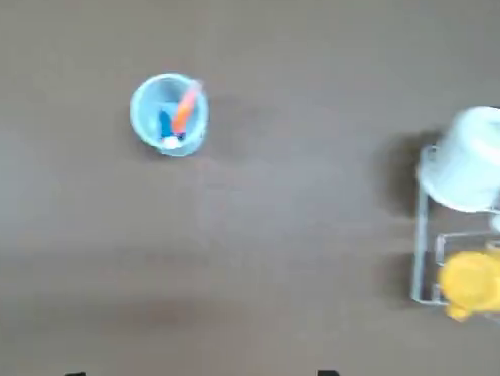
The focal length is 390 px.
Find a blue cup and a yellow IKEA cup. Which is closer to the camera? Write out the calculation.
Blue cup: at (160, 94), depth ≈ 50.6 cm
Yellow IKEA cup: at (491, 280), depth ≈ 41.1 cm
Compare the depths: 41.1 < 50.6
Closer to the camera: yellow IKEA cup
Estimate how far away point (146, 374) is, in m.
0.593
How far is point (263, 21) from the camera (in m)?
0.553
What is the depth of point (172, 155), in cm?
55.8
